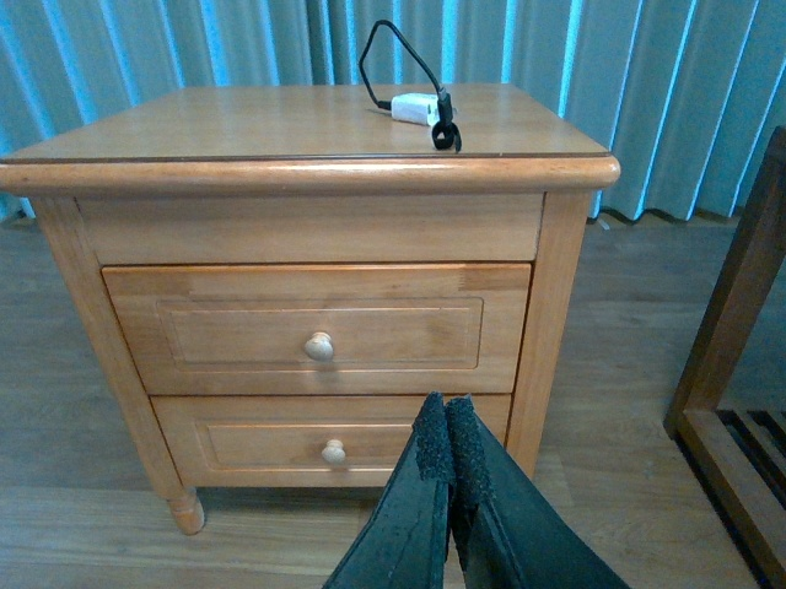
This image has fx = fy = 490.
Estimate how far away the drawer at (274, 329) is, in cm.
44.4
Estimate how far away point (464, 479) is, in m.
0.077
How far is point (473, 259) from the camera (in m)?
0.405
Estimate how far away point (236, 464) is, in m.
0.545
